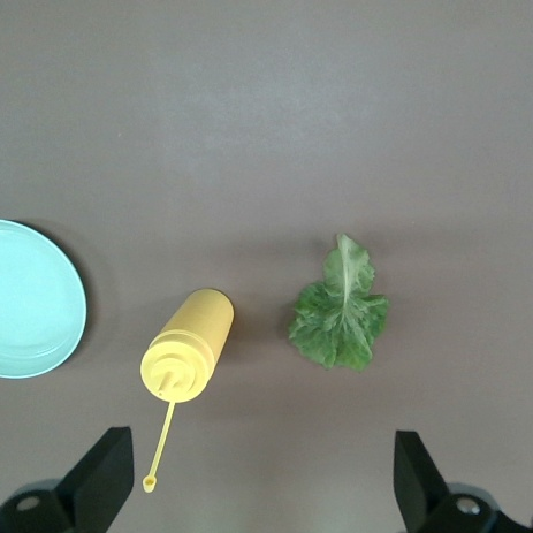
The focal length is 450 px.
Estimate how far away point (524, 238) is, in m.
0.535
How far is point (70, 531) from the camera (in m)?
0.097
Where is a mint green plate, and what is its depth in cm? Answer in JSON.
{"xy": [7, 305], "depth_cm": 54.7}
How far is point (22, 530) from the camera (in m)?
0.096
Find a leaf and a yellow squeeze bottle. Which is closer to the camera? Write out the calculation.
Leaf: pixel (336, 325), depth ≈ 54.5 cm
Yellow squeeze bottle: pixel (181, 359), depth ≈ 39.0 cm
Compare the depths: 39.0 < 54.5
Answer: yellow squeeze bottle
